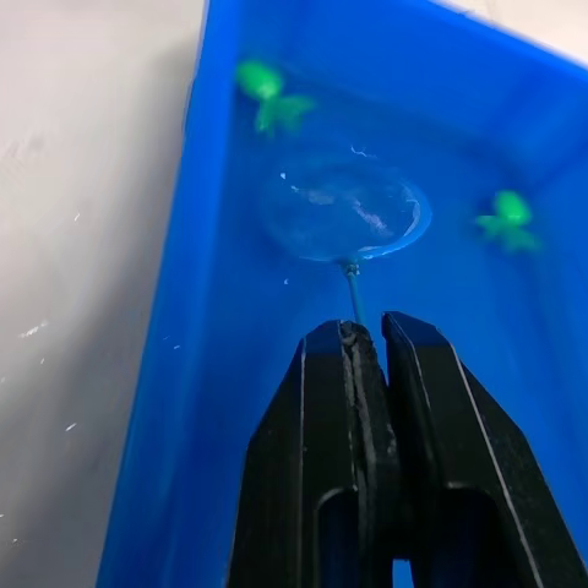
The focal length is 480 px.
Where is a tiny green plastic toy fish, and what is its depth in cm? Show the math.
Pixel: (505, 226)
Edges: (494, 202), (526, 249)
Size in the image = √((526 - 494)² + (249 - 202)²) = 57 px
Real size ≈ 2.9 cm
Depth = focal length × real size / size in the image = 480 × 2.9 / 57 = 24.4 cm
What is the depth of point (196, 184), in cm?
13.1
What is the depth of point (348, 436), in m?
0.06
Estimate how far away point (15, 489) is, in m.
0.13
